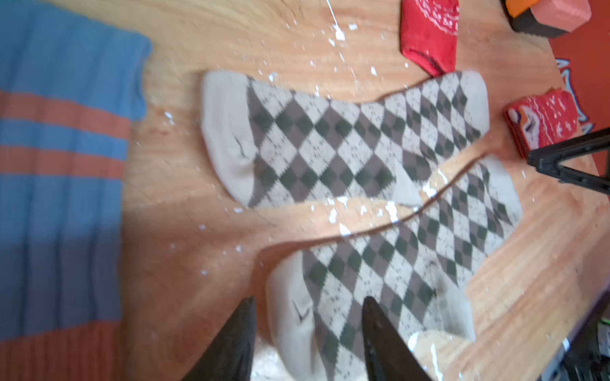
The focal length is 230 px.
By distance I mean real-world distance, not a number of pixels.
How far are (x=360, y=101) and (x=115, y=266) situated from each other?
0.623 feet

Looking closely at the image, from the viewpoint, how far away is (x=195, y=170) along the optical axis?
0.127m

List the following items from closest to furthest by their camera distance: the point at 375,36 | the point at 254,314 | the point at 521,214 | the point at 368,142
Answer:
1. the point at 254,314
2. the point at 368,142
3. the point at 375,36
4. the point at 521,214

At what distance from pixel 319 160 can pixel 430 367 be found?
0.167 m

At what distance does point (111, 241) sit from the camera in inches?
3.98

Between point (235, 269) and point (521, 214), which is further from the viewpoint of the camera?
point (521, 214)

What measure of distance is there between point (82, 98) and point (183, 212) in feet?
0.209

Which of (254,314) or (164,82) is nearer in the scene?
(254,314)

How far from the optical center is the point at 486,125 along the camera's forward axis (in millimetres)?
267

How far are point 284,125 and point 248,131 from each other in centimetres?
2.5

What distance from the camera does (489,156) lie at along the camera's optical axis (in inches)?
10.32

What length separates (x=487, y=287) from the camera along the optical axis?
0.221 meters

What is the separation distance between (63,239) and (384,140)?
0.202 m

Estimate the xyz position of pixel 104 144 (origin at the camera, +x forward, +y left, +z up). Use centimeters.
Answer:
(10.3, 9.2, 2.0)

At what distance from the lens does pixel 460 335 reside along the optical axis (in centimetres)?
18.6

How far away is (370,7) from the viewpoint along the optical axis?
218mm

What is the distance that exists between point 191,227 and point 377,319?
9.8 centimetres

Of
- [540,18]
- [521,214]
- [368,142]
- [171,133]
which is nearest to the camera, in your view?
[171,133]

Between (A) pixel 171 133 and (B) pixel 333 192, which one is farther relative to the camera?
(B) pixel 333 192

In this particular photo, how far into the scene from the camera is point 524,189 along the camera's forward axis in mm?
286

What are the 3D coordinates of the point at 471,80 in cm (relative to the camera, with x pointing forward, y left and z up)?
(24.9, -18.8, 11.7)

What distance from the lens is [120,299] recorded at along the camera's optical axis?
101 mm

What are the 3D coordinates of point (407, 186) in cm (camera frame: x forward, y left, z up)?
(19.4, -8.8, 0.4)
